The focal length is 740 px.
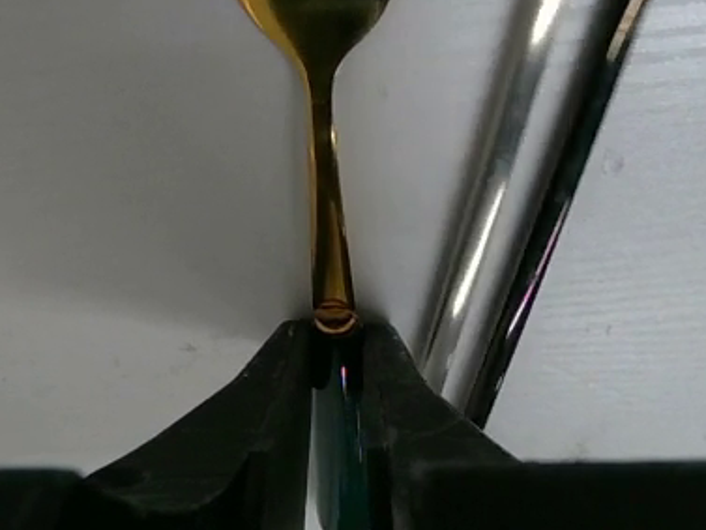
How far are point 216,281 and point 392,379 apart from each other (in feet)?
0.160

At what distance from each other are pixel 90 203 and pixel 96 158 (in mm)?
10

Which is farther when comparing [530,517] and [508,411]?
[508,411]

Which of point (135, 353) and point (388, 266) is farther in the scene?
point (135, 353)

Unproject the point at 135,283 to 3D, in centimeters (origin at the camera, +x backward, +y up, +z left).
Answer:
(-14.3, -0.4, 4.2)

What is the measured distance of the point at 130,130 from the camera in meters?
0.118

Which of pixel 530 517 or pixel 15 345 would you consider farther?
pixel 15 345

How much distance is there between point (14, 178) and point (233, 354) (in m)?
0.057

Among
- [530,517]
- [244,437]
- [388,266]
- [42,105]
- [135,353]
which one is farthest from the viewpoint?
[135,353]

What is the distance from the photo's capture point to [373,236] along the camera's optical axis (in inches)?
5.23

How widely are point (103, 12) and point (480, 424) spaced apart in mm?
117

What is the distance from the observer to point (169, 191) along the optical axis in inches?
5.01

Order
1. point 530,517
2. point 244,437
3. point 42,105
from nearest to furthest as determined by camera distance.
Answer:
point 530,517, point 244,437, point 42,105

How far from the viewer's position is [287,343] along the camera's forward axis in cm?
12.8

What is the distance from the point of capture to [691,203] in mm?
125

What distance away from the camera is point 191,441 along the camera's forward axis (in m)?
0.086

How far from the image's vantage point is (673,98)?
11.1 cm

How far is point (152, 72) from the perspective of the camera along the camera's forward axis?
0.111 metres

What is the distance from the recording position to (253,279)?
5.57 inches

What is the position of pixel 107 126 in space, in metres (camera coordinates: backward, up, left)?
(-0.118, 0.022, 0.039)

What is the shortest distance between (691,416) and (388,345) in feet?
0.287

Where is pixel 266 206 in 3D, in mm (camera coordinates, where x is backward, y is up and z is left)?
(-129, 10, 15)

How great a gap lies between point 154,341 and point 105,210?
0.036 m
